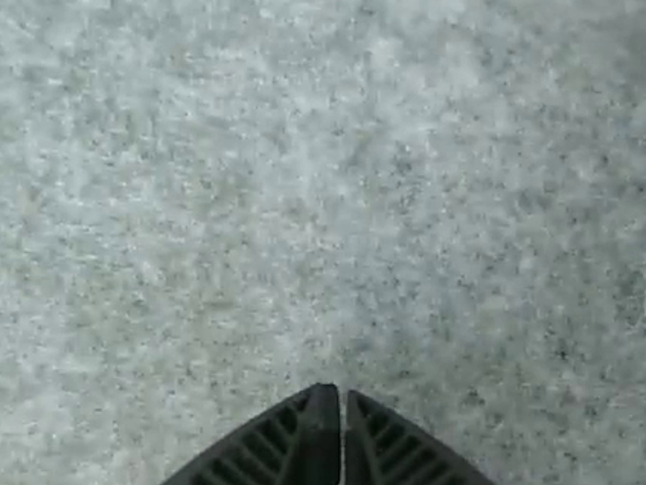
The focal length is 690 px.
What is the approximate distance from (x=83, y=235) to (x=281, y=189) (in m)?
0.05

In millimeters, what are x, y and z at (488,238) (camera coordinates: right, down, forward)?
(39, -1, 159)

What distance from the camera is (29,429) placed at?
0.523 ft

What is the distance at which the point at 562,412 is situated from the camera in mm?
151

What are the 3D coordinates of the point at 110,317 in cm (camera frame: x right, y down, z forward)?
(-4.9, 1.7, 16.2)

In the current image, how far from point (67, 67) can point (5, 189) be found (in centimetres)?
3.2

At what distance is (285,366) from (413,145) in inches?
2.36

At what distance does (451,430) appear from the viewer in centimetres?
15.2

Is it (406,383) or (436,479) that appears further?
(406,383)

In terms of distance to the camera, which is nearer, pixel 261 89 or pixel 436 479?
pixel 436 479

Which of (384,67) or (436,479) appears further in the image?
(384,67)

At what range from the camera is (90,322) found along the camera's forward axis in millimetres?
162

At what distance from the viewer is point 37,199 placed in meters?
0.17

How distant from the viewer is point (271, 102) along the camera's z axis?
0.17 meters

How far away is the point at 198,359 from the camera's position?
15.9cm

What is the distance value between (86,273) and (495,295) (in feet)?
0.31

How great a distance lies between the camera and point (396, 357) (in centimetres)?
15.6

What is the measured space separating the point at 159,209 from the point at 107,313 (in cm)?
2.7

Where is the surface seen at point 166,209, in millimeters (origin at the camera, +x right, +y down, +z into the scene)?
(-36, -7, 165)

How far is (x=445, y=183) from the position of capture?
0.16m

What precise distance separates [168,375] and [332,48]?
0.09 metres
